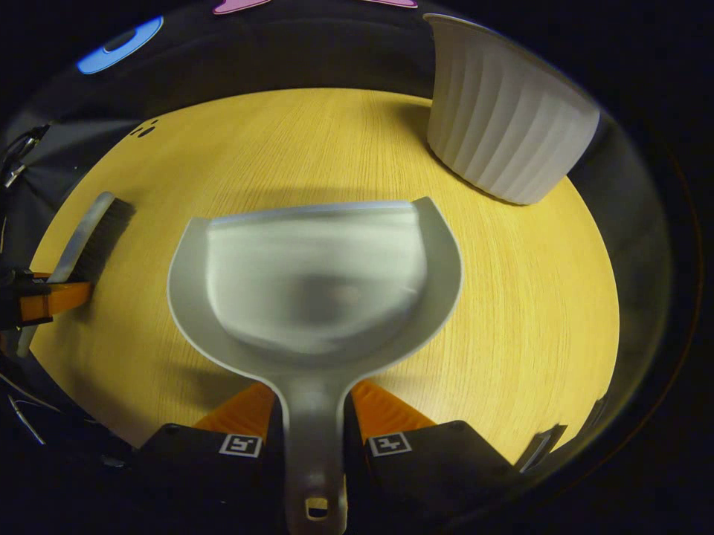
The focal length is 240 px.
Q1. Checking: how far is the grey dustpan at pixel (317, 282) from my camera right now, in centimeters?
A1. That's 17 centimeters.

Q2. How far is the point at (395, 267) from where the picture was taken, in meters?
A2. The point at (395, 267) sits about 0.18 meters away.

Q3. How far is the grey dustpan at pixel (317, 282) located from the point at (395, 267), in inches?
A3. I'd say 2 inches.

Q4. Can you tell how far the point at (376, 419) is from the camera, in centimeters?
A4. That's 9 centimeters.

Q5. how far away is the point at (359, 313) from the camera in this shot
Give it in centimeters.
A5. It's 17 centimeters away.

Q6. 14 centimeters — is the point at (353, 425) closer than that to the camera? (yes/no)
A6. yes

